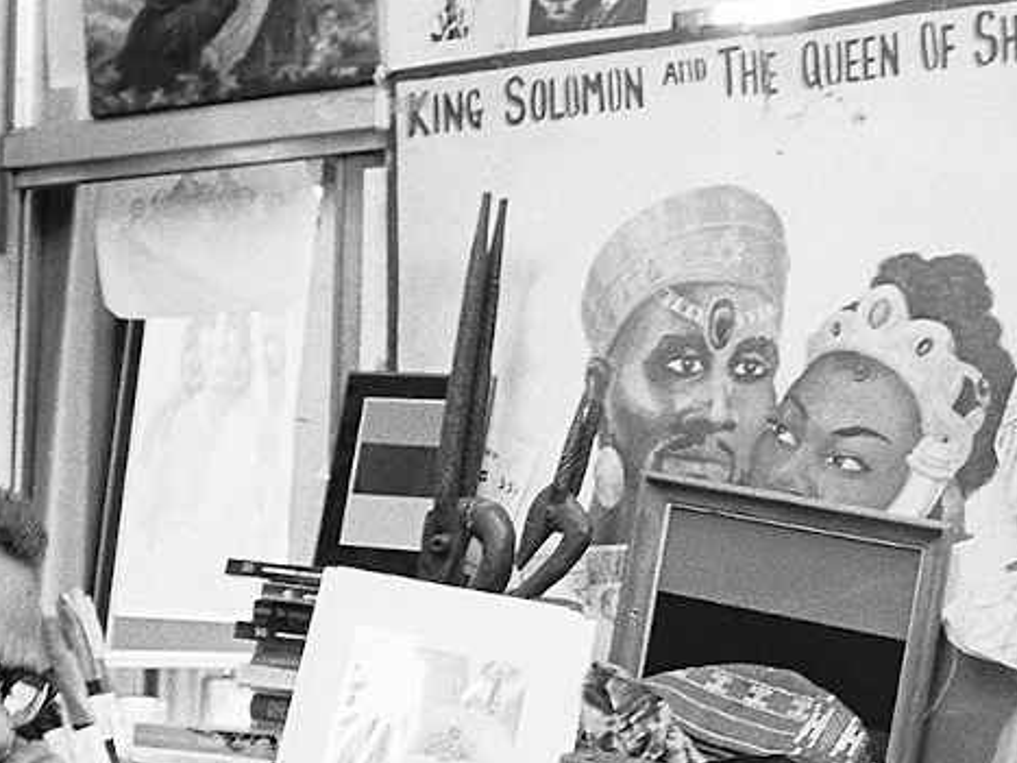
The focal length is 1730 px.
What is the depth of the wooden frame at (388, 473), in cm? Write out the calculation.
Endpoints: (401, 372), (366, 570)
True span ≈ 28.4 cm
Apparent span = √((401 - 366)² + (570 - 372)²) = 201 px
Depth = focal length · true span / apparent span = 1730 · 28.4 / 201 = 244.4 cm
